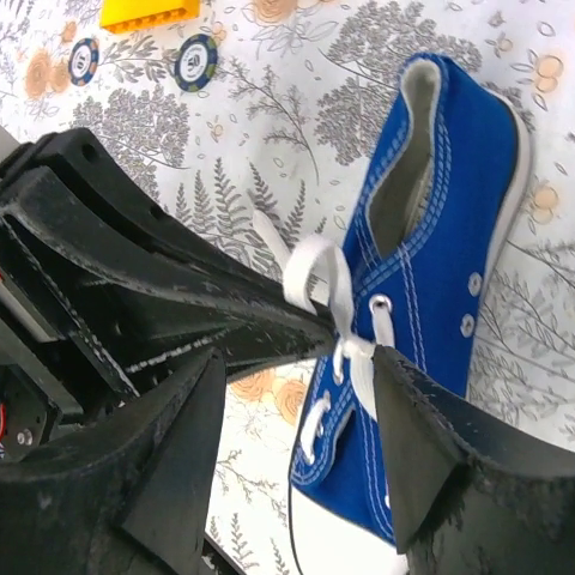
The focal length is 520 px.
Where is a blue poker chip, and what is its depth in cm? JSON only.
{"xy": [195, 66], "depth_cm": 36.0}
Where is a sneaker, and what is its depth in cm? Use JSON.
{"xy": [406, 272], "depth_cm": 20.5}
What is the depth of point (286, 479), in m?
0.31
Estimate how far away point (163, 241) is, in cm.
18.9
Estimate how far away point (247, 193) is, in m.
0.33
